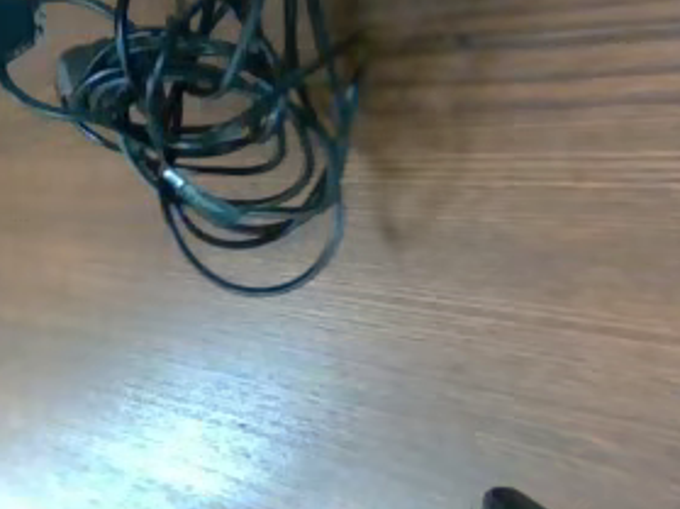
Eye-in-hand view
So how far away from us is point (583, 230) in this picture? 261 mm
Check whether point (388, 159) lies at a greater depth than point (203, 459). no
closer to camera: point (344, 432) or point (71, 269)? point (344, 432)
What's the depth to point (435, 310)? 294 mm
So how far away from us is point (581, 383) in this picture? 266 mm
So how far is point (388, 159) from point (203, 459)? 172 mm
